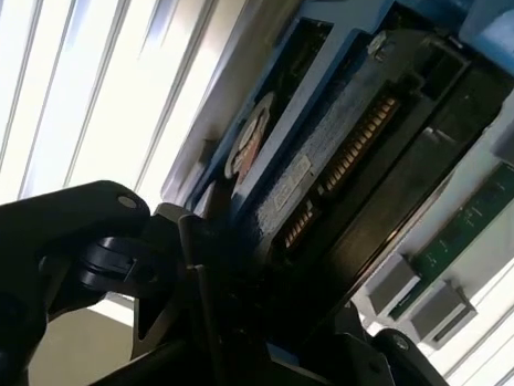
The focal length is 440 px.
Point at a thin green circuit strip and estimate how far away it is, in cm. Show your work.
Position in the image: (506, 180)
Edge pixels: (465, 204), (487, 224)
Size in pixels = √((487 − 465)² + (224 − 204)²) = 30 px
Physical size ≈ 1.7 cm
Distance = focal length × physical size ÷ size in pixels = 440 × 1.7 ÷ 30 = 24.9 cm
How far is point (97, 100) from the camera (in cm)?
24.1
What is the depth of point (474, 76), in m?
0.082
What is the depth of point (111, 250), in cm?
9.7
